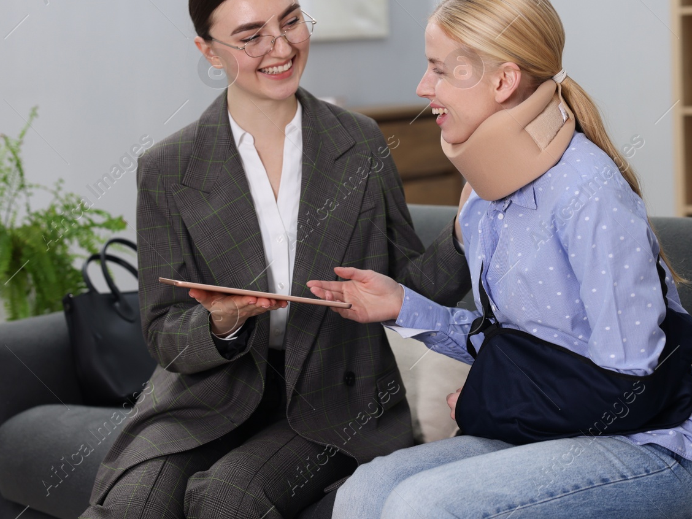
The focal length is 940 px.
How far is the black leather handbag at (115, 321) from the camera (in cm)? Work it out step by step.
Endpoints: (105, 244), (131, 403)
Physical size ≈ 38.2 cm
Size in pixels = √((131 − 105)² + (403 − 244)²) = 161 px
Distance from the camera = focal length × physical size / size in pixels = 940 × 38.2 / 161 = 223.0 cm
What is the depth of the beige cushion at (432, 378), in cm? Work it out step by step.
Endpoints: (389, 328), (421, 442)
Physical size ≈ 24.0 cm
Size in pixels = √((421 − 389)² + (442 − 328)²) = 118 px
Distance from the camera = focal length × physical size / size in pixels = 940 × 24.0 / 118 = 191.2 cm
